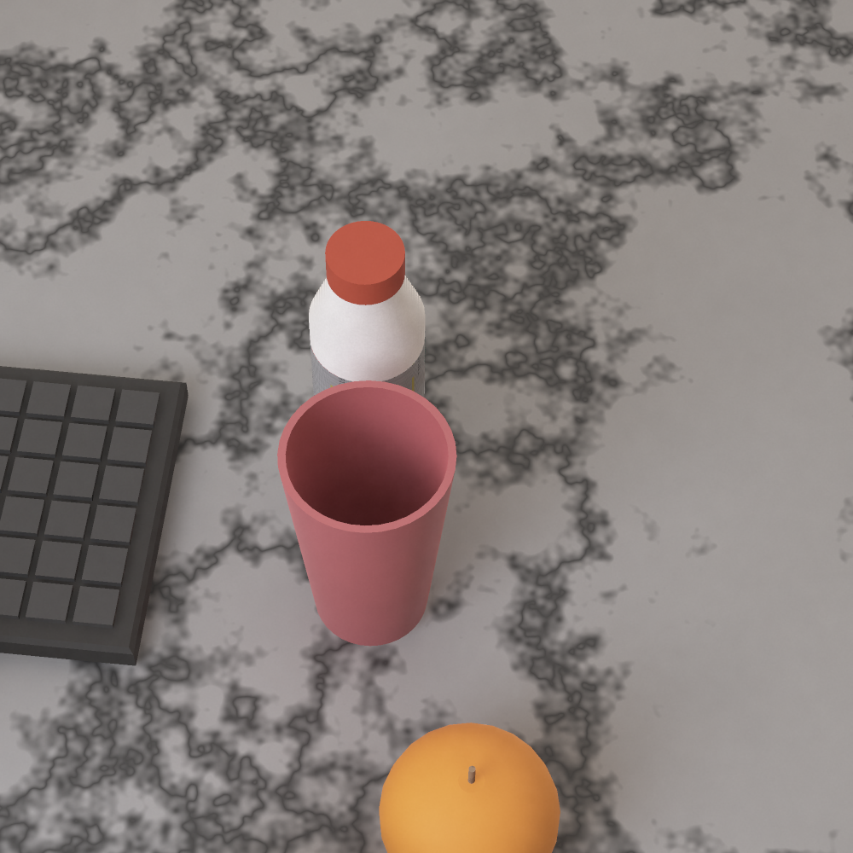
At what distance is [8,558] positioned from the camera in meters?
0.89

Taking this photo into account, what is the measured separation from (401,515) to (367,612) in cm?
4.7

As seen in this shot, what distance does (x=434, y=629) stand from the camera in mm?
889

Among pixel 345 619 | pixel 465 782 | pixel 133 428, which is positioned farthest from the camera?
pixel 133 428

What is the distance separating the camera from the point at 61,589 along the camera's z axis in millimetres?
878

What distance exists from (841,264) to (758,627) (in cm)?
19.1

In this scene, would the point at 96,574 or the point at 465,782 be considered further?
the point at 96,574

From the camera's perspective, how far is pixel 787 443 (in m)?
0.94

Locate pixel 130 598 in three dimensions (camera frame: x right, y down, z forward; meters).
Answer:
(-0.118, 0.069, 0.880)

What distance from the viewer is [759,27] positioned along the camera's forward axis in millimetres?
1067

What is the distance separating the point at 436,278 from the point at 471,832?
0.29 m

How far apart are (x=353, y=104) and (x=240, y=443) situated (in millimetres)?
195

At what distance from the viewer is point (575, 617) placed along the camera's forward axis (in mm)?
892

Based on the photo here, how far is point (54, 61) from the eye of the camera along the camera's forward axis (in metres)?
1.05

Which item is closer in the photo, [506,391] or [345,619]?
[345,619]

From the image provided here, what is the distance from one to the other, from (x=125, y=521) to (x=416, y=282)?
0.588 feet

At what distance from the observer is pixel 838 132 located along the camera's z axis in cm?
103.1

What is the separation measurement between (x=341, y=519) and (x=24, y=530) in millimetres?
130

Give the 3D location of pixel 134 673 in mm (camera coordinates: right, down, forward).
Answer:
(-117, 99, 878)

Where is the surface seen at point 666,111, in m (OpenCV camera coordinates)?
(0.113, -0.149, 1.038)

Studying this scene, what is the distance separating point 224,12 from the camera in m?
1.07

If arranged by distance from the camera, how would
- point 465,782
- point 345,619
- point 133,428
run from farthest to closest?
point 133,428, point 345,619, point 465,782

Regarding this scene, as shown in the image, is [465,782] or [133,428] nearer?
[465,782]
